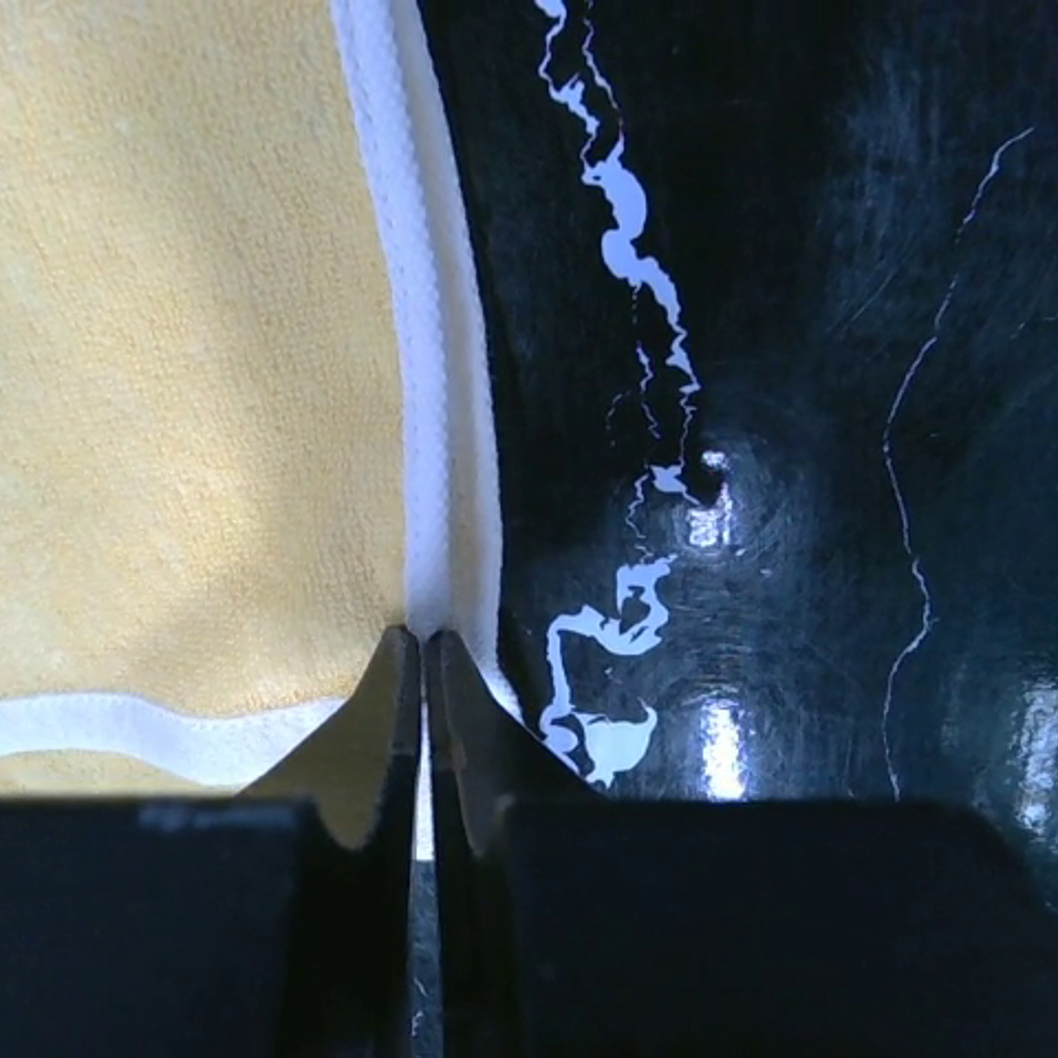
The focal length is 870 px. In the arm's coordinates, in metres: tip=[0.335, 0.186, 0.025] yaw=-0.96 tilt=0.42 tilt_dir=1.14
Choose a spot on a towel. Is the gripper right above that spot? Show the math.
Towel: at (109, 424)
Spot straight below the gripper: (424, 650)
Error right in the image: about -0.058 m
Error up in the image: about 0.034 m
Image right, in the arm's axes = (cos(yaw), sin(yaw)) = (cos(-0.96), sin(-0.96)) = (0.574, -0.819)
Image up, in the arm's axes = (-sin(yaw), cos(yaw)) = (0.819, 0.574)
Move = error right * image right + error up * image up = -0.058 * (0.574, -0.819) + 0.034 * (0.819, 0.574) = (-0.005, 0.067) m
Target = tip + move = (0.335, 0.186) + (-0.005, 0.067) = (0.330, 0.253) m
Length of the move = sqrt((-0.005)^2 + 0.067^2) = 0.067 m
Lined up (within 0.02 m)? 0.067 >= 0.02, so no
